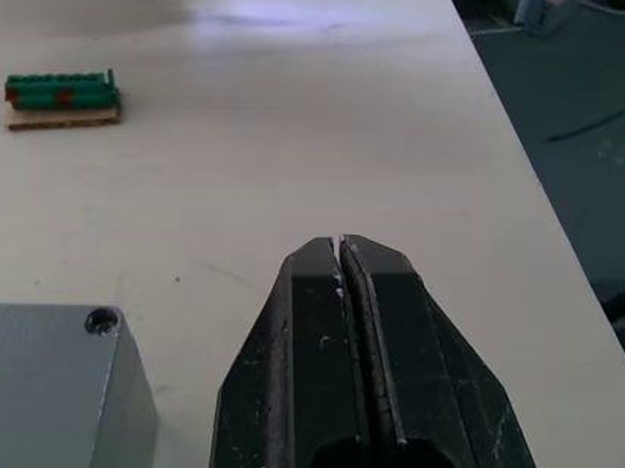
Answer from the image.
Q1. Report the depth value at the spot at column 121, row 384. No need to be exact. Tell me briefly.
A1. The camera is 14 centimeters from the spot at column 121, row 384.

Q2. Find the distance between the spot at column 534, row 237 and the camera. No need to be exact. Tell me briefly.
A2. Somewhere near 24 centimeters.

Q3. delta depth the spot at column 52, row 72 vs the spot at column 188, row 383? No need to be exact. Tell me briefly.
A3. I'd say 10 centimeters.

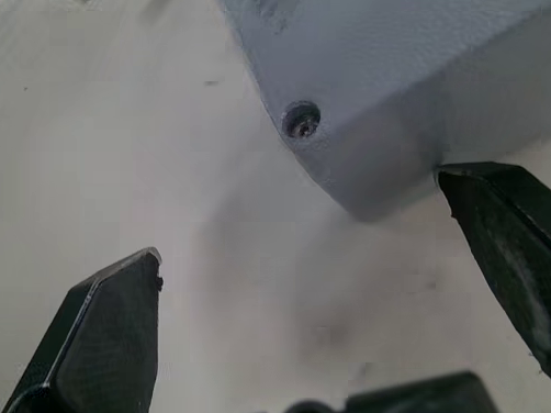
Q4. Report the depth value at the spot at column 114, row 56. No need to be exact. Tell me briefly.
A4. The camera is 16 centimeters from the spot at column 114, row 56.

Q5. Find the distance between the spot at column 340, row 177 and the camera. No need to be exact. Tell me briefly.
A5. Somewhere near 9 centimeters.

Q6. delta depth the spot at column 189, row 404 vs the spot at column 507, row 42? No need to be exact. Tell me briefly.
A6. I'd say 4 centimeters.

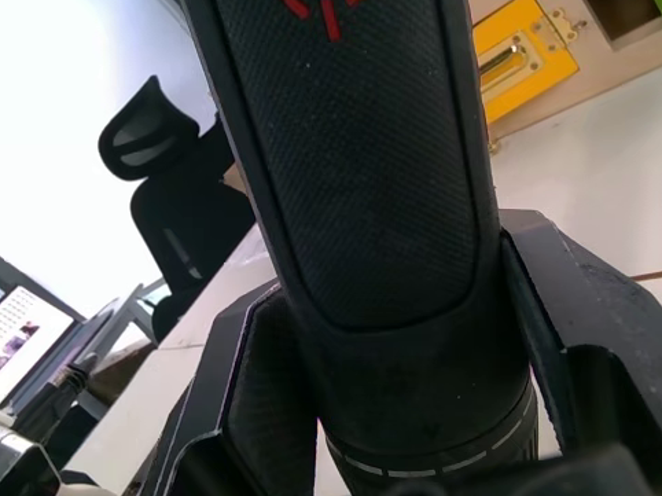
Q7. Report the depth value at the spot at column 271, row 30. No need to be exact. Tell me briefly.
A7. The camera is 6 centimeters from the spot at column 271, row 30.

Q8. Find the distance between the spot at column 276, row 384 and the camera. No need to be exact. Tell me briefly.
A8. Somewhere near 7 centimeters.

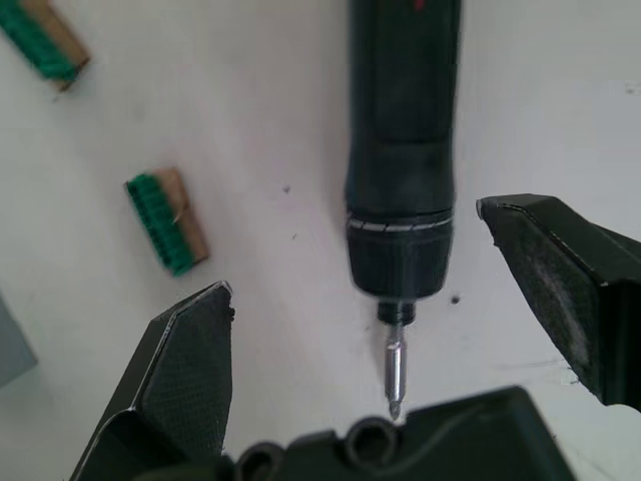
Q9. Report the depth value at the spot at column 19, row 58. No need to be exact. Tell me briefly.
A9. The camera is 17 centimeters from the spot at column 19, row 58.

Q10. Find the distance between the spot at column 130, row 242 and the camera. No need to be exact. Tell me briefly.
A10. Somewhere near 18 centimeters.

